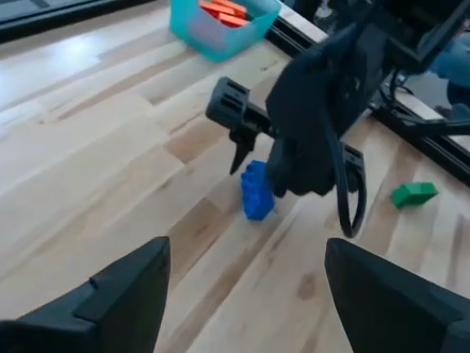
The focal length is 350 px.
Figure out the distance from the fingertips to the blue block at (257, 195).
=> It's 28.0cm.
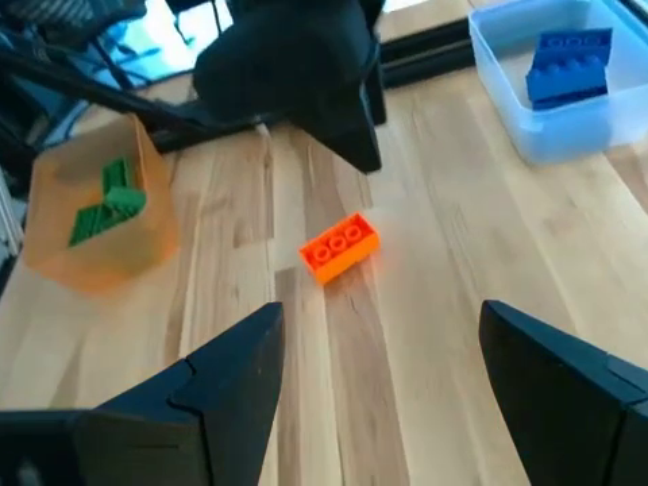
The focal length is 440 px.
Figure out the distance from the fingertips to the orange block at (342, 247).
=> It's 26.3cm.
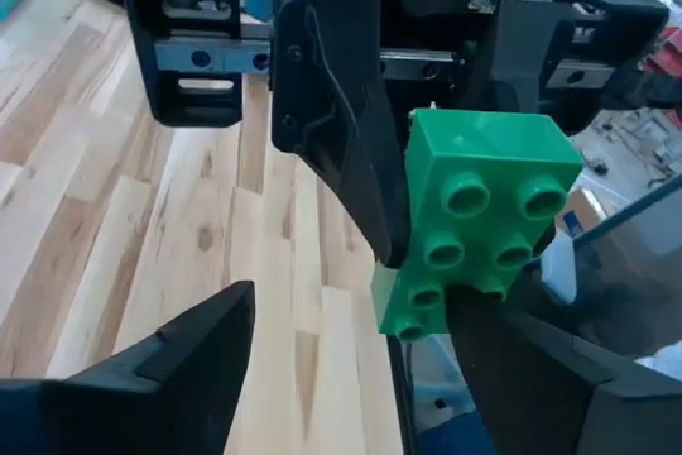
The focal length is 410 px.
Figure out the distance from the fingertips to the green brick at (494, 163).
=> It's 4.8cm.
